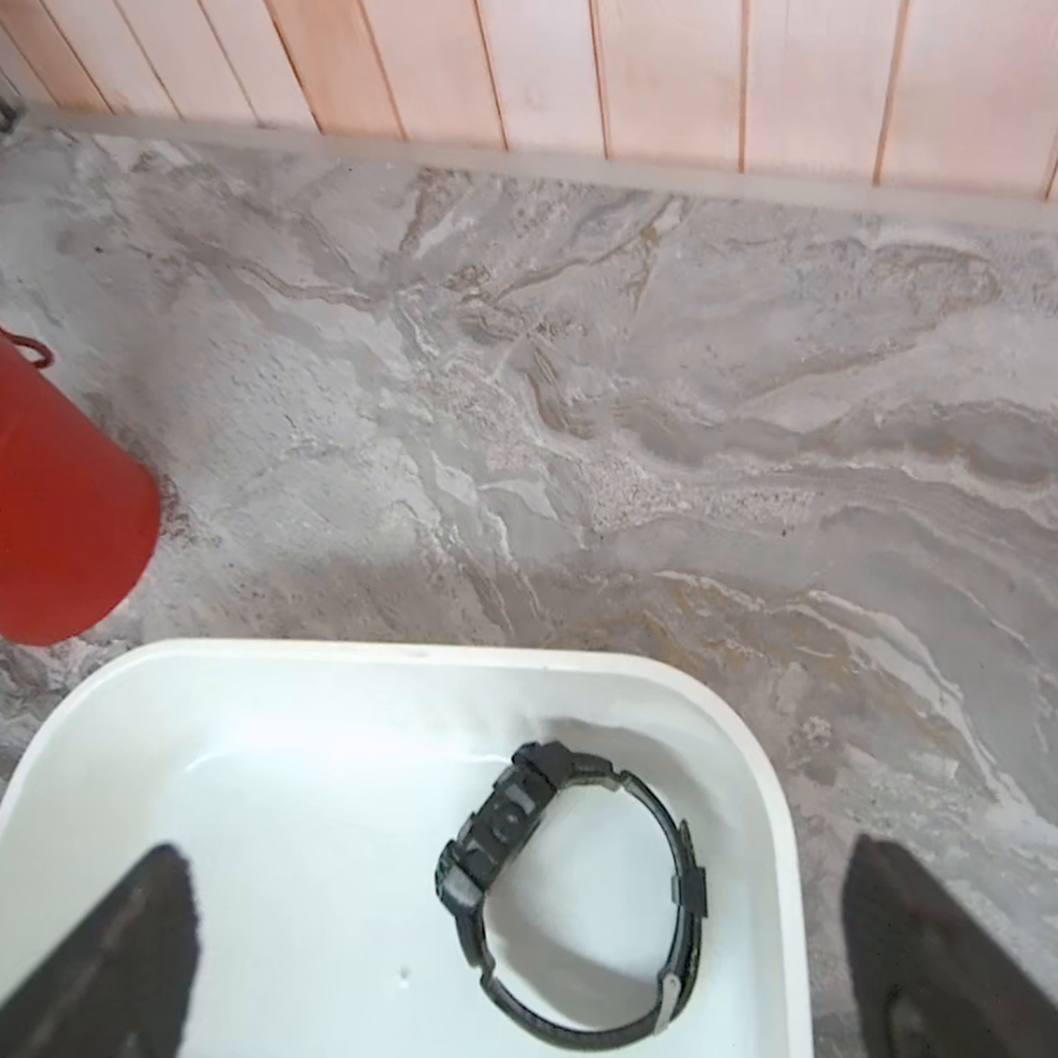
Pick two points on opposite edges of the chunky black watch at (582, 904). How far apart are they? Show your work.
Real size ≈ 7.9 cm
Edges: (470, 818), (692, 989)
Size in the image = √((692 − 470)² + (989 − 818)²) = 280 px
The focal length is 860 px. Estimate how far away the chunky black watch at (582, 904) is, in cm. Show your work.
Depth = focal length × real size ÷ size in the image = 860 × 7.9 ÷ 280 = 24.3 cm
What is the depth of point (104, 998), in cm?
7.8
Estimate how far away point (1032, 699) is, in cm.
29.4
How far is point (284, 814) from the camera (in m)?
0.33
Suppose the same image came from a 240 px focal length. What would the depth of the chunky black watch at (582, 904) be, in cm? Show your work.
Depth = focal length × real size ÷ size in the image = 240 × 7.9 ÷ 280 = 6.8 cm
